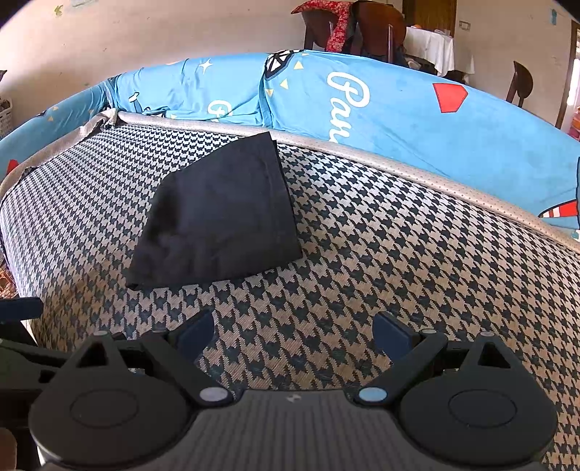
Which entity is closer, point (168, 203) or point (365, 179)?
point (168, 203)

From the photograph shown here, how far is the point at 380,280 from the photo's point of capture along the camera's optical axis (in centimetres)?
26.5

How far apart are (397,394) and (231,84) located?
24.54 inches

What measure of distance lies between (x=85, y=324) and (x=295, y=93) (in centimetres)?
50.0

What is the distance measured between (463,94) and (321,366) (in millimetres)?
443

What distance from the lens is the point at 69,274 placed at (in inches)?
10.69

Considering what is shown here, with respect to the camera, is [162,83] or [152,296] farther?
[162,83]

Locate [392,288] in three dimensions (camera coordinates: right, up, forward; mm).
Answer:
(101, -37, 257)

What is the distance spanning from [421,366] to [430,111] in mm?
430

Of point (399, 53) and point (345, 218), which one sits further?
point (399, 53)

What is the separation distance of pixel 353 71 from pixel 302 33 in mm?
1724

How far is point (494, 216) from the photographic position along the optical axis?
13.00 inches

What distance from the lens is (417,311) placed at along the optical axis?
0.237 metres

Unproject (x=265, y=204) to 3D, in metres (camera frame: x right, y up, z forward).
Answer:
(-0.031, 0.053, 0.304)

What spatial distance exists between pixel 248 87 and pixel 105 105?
65.0cm

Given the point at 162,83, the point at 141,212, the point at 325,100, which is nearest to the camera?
the point at 141,212

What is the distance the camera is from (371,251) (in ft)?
0.956

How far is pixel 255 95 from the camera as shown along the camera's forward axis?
1.606ft

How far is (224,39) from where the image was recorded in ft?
4.014

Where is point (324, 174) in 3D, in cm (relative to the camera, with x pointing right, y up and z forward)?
(4.8, 11.5, 39.3)

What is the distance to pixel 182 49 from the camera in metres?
1.104

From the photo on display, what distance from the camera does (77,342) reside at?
0.678 feet

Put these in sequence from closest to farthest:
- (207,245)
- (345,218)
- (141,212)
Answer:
(207,245)
(345,218)
(141,212)
